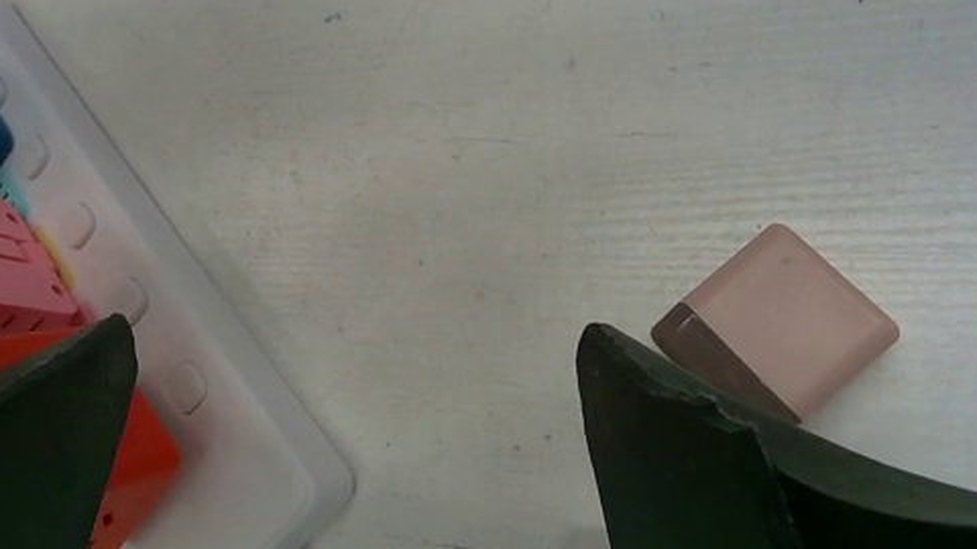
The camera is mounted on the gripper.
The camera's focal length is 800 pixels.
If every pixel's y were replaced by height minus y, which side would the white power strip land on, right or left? left
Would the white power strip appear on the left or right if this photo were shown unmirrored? left
